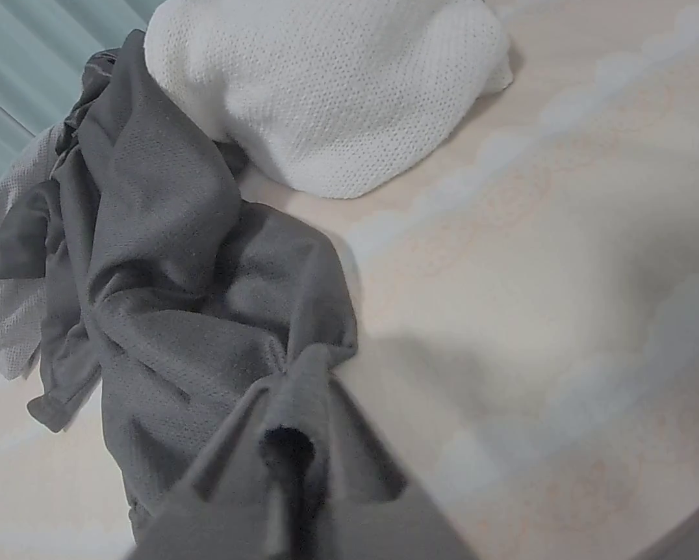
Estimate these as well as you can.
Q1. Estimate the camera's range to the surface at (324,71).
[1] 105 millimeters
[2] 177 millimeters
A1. 1

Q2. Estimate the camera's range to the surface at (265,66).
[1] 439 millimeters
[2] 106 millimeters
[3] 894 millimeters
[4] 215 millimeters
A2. 2

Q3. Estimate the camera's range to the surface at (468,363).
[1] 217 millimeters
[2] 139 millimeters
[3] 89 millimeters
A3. 3

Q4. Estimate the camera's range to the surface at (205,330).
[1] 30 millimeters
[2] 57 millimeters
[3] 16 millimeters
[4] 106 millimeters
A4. 4

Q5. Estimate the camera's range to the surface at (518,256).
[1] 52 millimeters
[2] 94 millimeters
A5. 2

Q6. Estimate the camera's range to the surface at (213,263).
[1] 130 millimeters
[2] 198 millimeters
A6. 1

